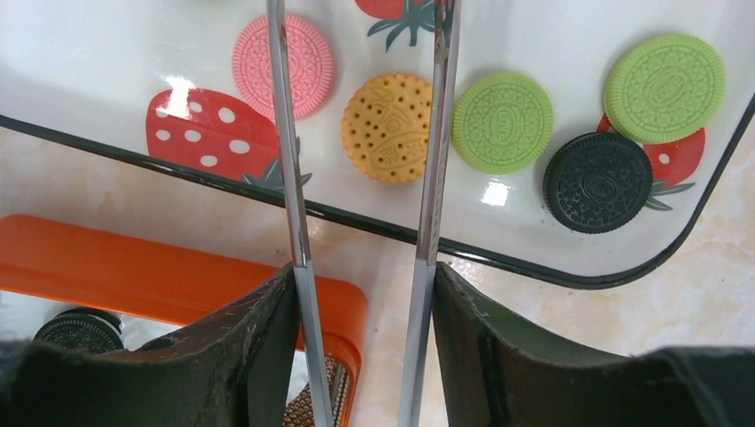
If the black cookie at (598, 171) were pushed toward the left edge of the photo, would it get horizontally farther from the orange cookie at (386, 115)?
No.
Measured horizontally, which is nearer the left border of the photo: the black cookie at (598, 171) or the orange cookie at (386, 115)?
The orange cookie.
